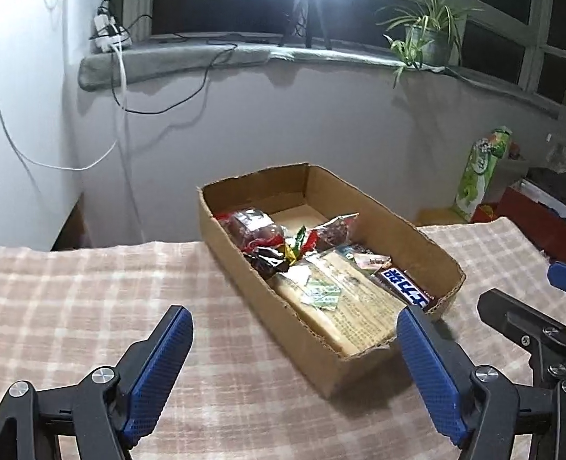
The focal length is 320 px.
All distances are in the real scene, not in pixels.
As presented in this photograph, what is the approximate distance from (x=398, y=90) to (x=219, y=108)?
0.45m

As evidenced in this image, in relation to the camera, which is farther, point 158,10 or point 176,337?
point 158,10

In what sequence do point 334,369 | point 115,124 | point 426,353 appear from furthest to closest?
point 115,124, point 334,369, point 426,353

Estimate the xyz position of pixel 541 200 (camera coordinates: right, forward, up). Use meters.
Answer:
(0.804, 0.763, 0.088)

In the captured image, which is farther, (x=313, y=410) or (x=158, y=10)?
(x=158, y=10)

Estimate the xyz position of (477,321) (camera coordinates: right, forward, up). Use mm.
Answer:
(211, 296, -101)

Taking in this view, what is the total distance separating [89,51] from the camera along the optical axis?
0.62m

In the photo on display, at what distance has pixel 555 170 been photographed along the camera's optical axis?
0.95 meters

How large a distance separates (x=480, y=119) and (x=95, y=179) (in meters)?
1.10

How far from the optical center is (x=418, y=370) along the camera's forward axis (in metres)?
0.09

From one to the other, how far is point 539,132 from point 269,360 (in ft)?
4.12

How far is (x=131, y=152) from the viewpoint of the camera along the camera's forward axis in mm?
681

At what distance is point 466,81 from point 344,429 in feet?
2.98

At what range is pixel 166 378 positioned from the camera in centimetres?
8.9

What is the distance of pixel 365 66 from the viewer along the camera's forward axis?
67.7 cm

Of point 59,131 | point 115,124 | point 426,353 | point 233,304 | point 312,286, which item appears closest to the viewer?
point 426,353

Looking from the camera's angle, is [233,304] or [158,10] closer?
[233,304]

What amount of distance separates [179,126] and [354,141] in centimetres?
43.0

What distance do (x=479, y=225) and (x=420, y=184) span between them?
1.592ft

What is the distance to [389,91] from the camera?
2.371 ft

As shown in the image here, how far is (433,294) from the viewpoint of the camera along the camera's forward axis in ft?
0.99

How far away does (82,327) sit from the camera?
25.6 centimetres

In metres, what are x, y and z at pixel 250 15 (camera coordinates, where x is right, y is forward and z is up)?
(-0.153, 1.199, 0.947)
